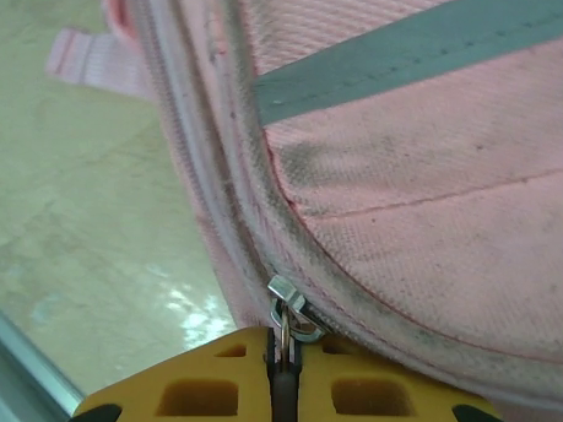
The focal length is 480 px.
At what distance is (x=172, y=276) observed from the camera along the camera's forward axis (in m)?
0.195

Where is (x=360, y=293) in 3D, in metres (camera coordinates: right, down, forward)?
(0.014, 0.015, 0.089)

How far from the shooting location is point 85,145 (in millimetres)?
217

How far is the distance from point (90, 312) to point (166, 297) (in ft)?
0.127

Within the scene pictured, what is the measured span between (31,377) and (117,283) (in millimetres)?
60

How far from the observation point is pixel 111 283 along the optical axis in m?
0.205

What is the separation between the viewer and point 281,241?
0.095 meters

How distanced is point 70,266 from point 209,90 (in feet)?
0.443

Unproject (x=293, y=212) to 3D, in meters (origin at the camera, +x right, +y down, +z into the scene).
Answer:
(0.003, 0.000, 0.098)

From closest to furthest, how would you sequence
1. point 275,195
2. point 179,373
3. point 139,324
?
point 179,373 < point 275,195 < point 139,324

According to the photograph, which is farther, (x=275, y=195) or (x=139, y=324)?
(x=139, y=324)

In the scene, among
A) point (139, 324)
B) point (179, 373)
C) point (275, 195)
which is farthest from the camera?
point (139, 324)

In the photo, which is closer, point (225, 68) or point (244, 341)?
point (244, 341)

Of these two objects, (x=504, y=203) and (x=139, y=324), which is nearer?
(x=504, y=203)

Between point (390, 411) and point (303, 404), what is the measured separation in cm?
1.6

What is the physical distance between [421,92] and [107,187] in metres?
0.153

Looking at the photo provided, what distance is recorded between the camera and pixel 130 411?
64 millimetres

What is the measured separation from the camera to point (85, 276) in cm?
21.0

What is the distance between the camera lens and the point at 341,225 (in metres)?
0.096

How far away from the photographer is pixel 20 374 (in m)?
0.218

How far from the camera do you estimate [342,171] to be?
10.0 cm

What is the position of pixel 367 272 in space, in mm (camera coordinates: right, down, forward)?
(16, 12, 91)

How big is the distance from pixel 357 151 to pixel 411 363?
0.044 m
